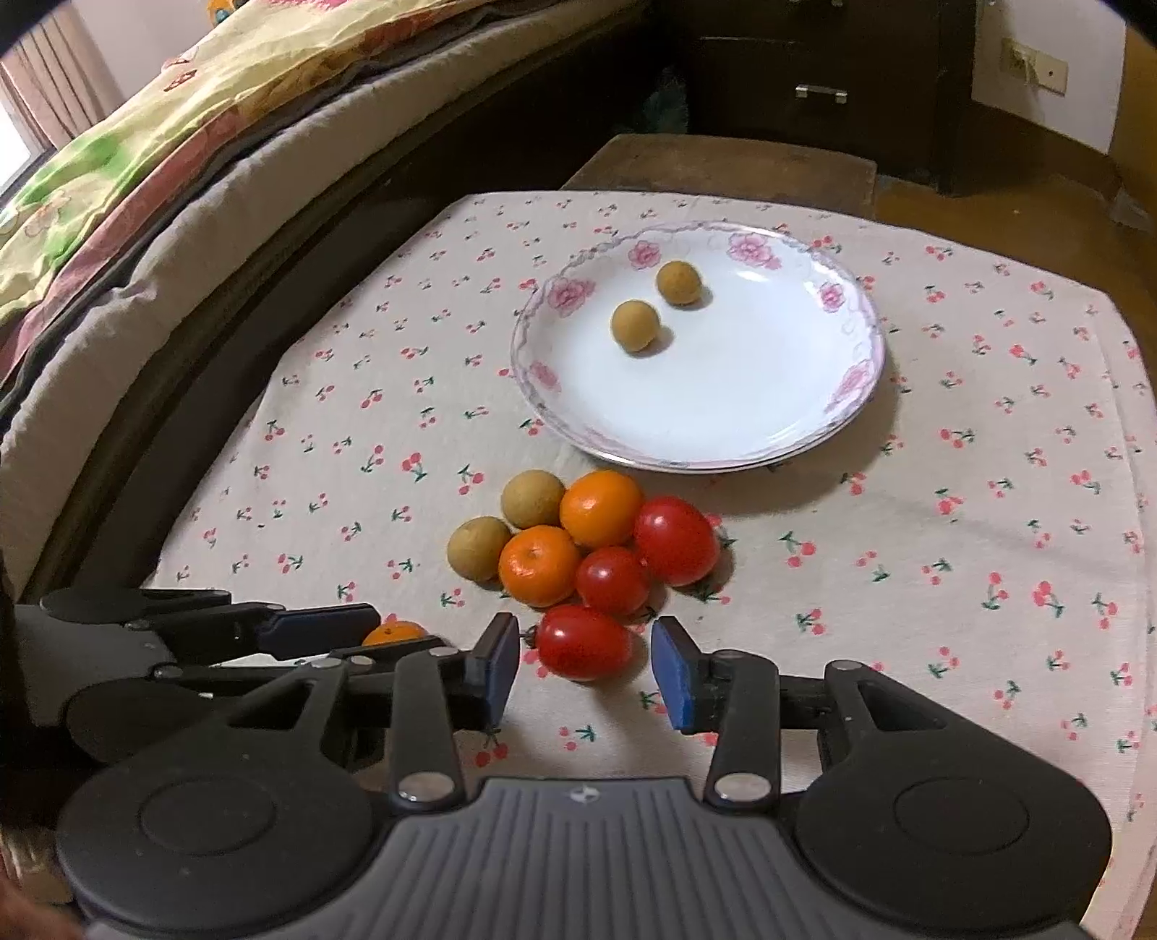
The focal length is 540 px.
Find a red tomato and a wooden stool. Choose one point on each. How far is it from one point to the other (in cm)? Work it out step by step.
Red tomato: pixel (584, 642), depth ≈ 19.8 cm
Wooden stool: pixel (724, 167), depth ≈ 41.8 cm
Difference across the image ≈ 38.6 cm
Depth difference = 41.8 − 19.8 = 22.0 cm
Total distance = √(difference across the image² + depth difference²) = √(38.6² + 22.0²) = 44.4 cm
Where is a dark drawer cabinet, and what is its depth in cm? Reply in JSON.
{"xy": [818, 73], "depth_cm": 66.9}
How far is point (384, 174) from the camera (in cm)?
40.8
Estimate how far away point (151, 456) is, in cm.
28.8
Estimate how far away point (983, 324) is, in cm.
25.2
